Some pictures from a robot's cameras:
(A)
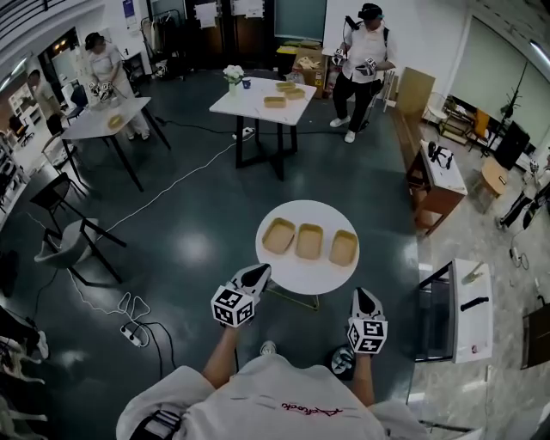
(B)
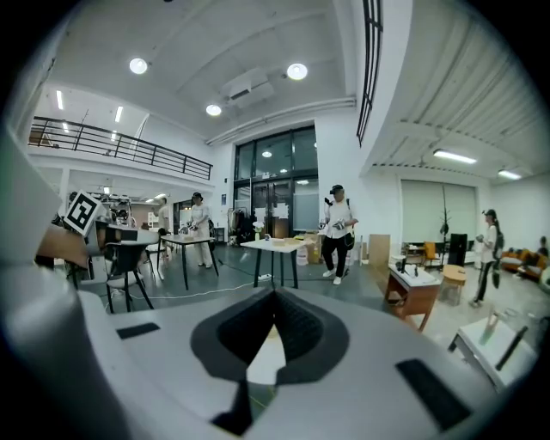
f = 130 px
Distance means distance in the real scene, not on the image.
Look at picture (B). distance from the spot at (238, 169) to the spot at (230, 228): 8.5 ft
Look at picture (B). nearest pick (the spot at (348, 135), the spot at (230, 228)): The spot at (348, 135)
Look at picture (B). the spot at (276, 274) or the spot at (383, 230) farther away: The spot at (383, 230)
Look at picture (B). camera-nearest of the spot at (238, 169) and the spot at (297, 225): The spot at (297, 225)
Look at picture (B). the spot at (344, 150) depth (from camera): 10.8 ft
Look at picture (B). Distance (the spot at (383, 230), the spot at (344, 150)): 8.3 ft
